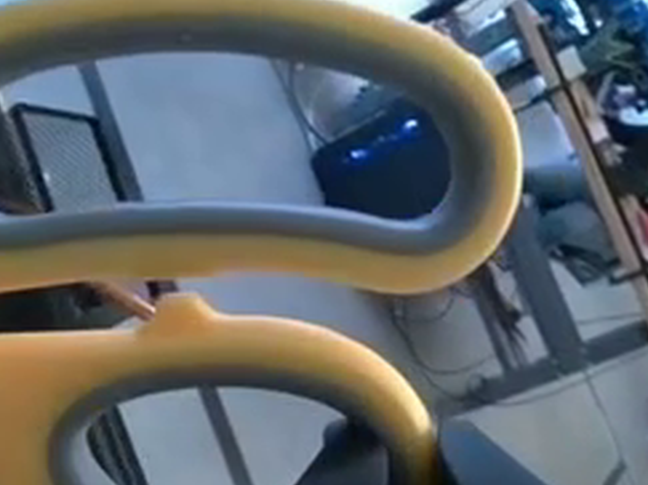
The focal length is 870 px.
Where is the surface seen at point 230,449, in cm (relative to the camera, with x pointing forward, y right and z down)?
(200.7, -22.0, 48.8)

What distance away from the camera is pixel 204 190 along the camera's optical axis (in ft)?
7.815

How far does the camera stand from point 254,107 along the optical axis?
2895 mm

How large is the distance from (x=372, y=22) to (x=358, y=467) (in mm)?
47

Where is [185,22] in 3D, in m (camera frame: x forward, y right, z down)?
(0.095, -0.015, -0.023)

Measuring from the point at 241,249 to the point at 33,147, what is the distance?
12.76 inches

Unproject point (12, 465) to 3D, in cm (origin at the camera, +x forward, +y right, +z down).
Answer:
(10.1, -3.7, 2.6)

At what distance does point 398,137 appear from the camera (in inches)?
117.22

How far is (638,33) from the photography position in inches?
128.00

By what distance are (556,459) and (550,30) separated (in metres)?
1.759

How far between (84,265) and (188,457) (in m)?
1.844

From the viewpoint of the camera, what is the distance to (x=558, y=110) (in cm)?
283.4

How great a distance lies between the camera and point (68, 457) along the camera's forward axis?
10.0 cm

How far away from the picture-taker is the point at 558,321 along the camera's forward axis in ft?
9.285

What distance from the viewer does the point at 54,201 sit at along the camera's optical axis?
1.290 ft

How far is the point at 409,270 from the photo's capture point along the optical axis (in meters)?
0.101
